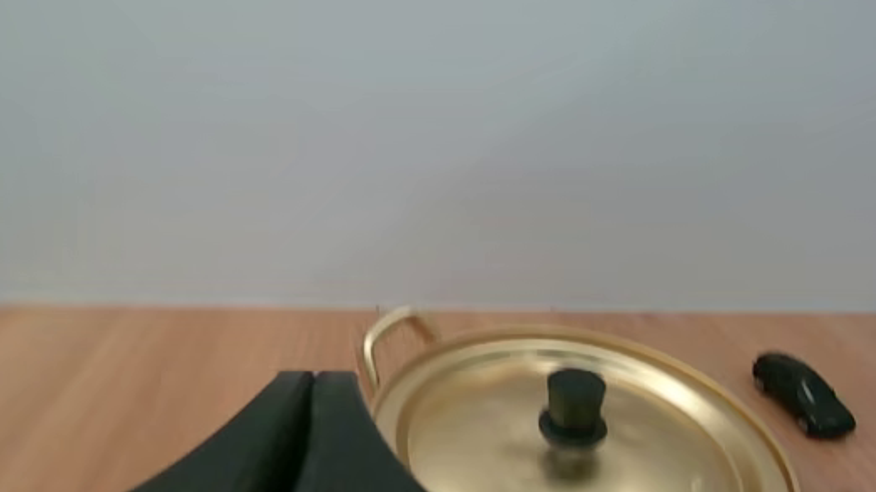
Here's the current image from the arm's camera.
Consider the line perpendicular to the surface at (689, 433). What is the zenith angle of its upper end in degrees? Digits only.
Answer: 7
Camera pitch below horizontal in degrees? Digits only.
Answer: 24
